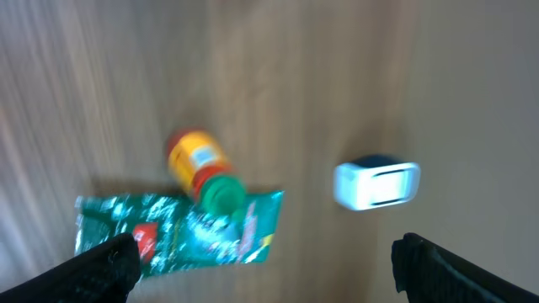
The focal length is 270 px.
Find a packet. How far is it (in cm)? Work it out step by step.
Pixel: (188, 239)
Endpoints: (76, 237), (272, 233)
Span in pixels = √((272 − 76)² + (237 − 233)²) = 196 px
Physical span ≈ 28.4 cm
Depth = focal length × physical span ÷ span in pixels = 270 × 28.4 ÷ 196 = 39.1 cm
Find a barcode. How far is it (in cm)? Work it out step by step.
Pixel: (203, 156)
Endpoints: (191, 161), (213, 151)
Span in pixels = √((213 − 191)² + (161 − 151)²) = 24 px
Physical span ≈ 2.7 cm
Depth = focal length × physical span ÷ span in pixels = 270 × 2.7 ÷ 24 = 30.4 cm
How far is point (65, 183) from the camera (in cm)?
31.7
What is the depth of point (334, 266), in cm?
64.5
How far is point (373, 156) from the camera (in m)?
0.58
